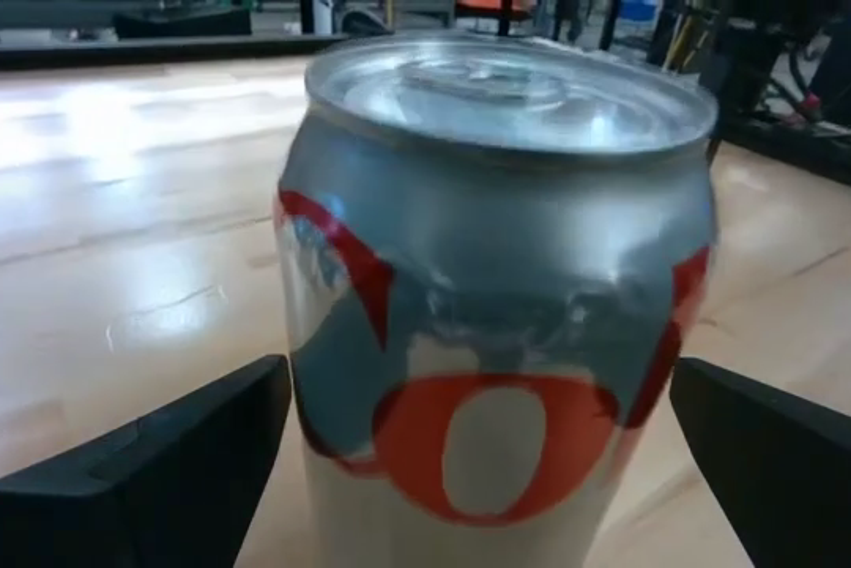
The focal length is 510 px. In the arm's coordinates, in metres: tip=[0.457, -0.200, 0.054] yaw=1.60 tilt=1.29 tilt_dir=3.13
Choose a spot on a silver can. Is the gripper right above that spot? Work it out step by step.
Silver can: pixel (497, 210)
Going straight down, the gripper lands at: (441, 529)
Gap right in the image ≈ -0.010 m (measured in the arm's xy plane; from this camera angle, the point appears right of the landing spot)
Gap up in the image ≈ -0.019 m (measured in the arm's xy plane; from this camera angle, the point appears above the landing spot)
Image right, in the arm's axes = (cos(yaw), sin(yaw)) = (cos(1.60), sin(1.60)) = (-0.029, 1.000)
Image up, in the arm's axes = (-sin(yaw), cos(yaw)) = (-1.000, -0.029)
Move = gap right · image right + gap up · image up = -0.010 · (-0.029, 1.000) + (-0.019) · (-1.000, -0.029) = (0.019, -0.009) m
New position = tip + move = (0.457, -0.200) + (0.019, -0.009) = (0.476, -0.209) m
Distance to move = √(0.019² + (-0.009)²) = 0.021 m
Lined up (within 0.02 m)? 0.021 ≥ 0.02, so no
